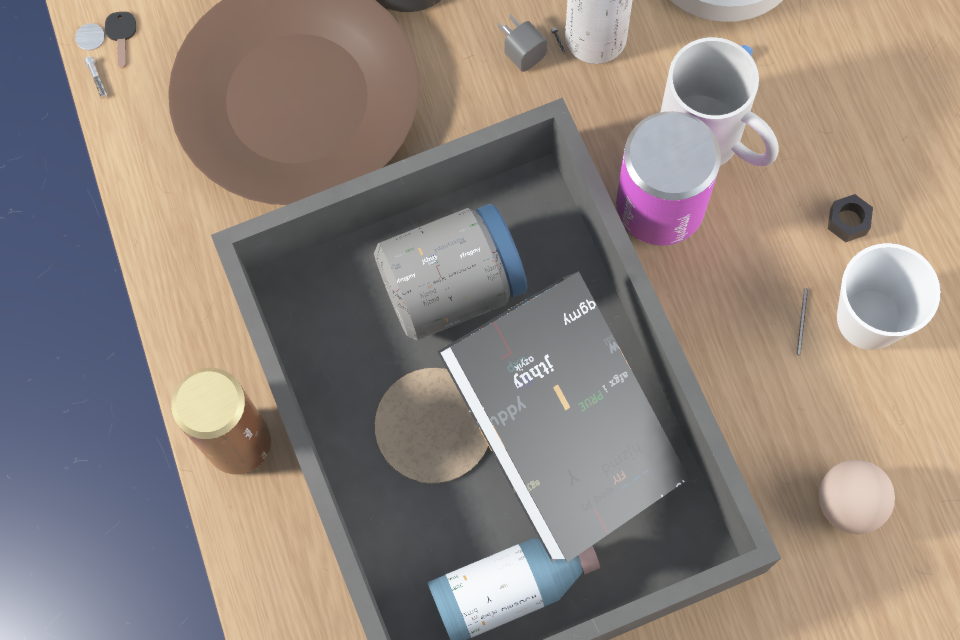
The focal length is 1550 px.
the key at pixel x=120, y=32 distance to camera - 4 feet.
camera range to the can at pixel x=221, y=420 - 4 feet.
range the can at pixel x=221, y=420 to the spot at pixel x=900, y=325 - 2 feet.
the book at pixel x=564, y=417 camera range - 4 feet.
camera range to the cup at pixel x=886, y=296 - 4 feet.
